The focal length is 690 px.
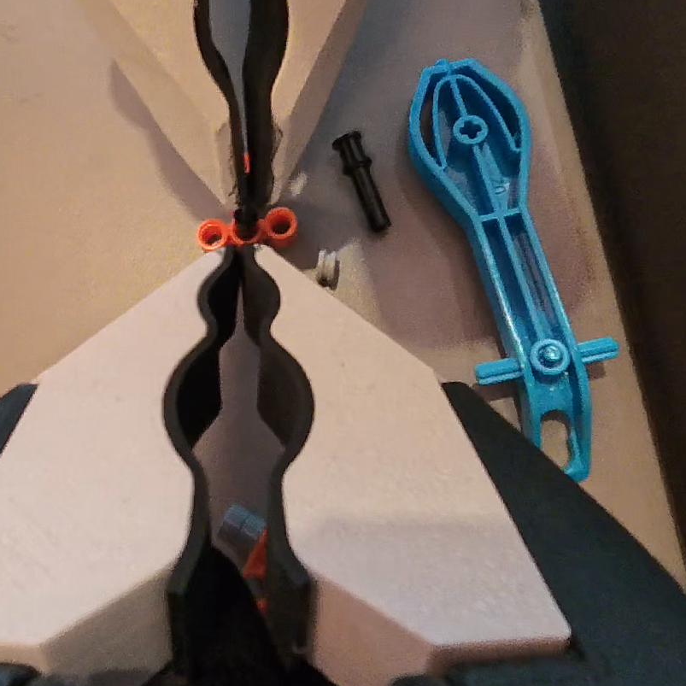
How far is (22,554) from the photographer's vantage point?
0.068 meters

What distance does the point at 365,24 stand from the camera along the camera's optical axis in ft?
0.574

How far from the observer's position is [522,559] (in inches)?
2.96

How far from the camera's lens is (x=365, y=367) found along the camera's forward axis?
3.93 inches

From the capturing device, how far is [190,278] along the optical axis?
0.116 meters

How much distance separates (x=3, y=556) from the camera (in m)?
0.067

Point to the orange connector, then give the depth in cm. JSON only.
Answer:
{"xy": [282, 226], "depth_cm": 15.9}

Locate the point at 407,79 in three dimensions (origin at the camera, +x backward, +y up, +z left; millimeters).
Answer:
(-172, 66, -14)

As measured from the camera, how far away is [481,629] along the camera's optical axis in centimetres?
6.8

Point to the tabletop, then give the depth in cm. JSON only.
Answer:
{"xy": [45, 83], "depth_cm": 17.1}

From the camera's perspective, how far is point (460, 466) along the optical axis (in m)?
0.085

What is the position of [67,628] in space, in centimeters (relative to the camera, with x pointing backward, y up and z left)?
(-6.2, -2.7, 2.6)
